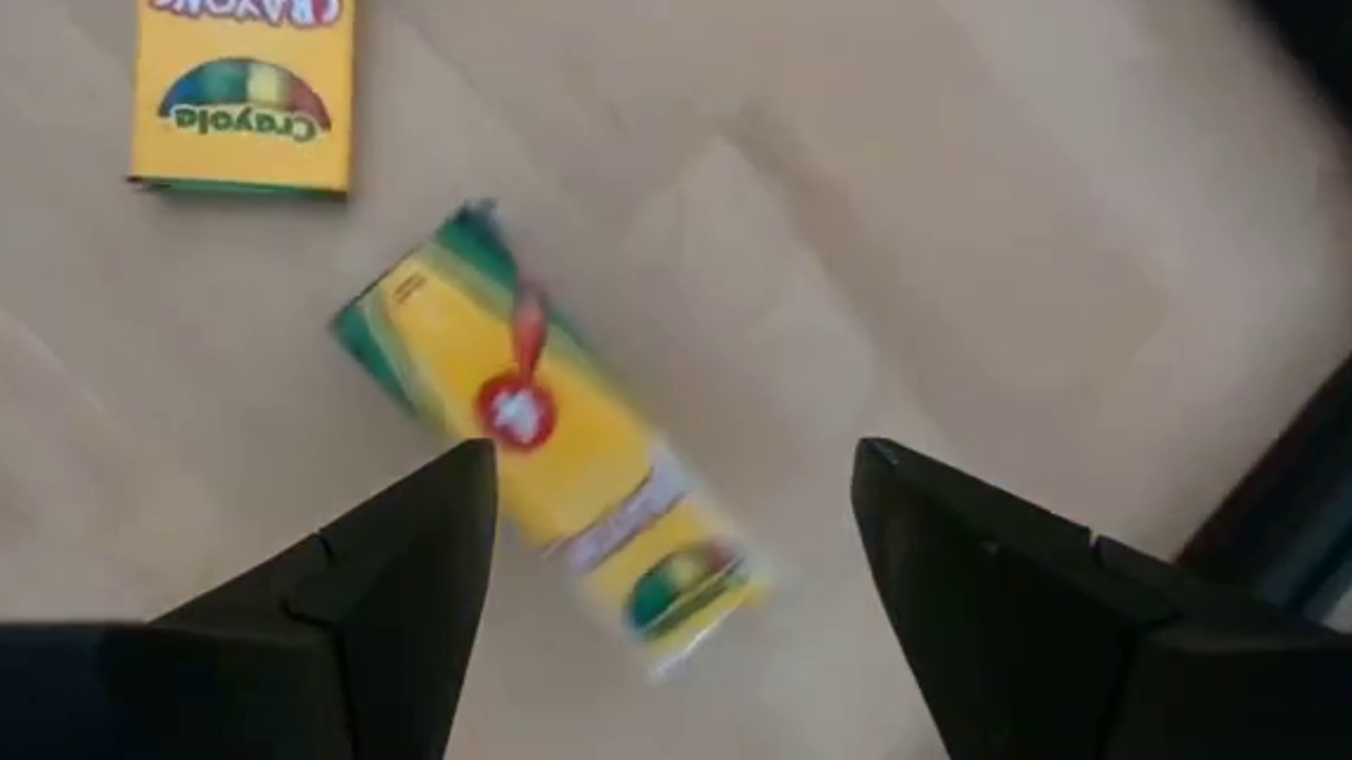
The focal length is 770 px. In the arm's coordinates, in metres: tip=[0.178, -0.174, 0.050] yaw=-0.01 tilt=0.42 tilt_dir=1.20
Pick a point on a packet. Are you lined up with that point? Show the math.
Packet: at (245, 46)
Spot straight below the gripper: (624, 440)
Gap right in the image ≈ -0.071 m
Gap up in the image ≈ 0.073 m
Image right, in the arm's axes = (cos(yaw), sin(yaw)) = (cos(-0.01), sin(-0.01)) = (1.000, -0.010)
Image up, in the arm's axes = (-sin(yaw), cos(yaw)) = (0.010, 1.000)
Move = gap right × image right + gap up × image up = -0.071 × (1.000, -0.010) + 0.073 × (0.010, 1.000) = (-0.070, 0.074) m
Goal = tip + move = (0.178, -0.174) + (-0.070, 0.074) = (0.108, -0.100) m
Length of the move = √((-0.070)² + 0.074²) = 0.102 m
Lined up (within 0.02 m)? 0.102 ≥ 0.02, so no
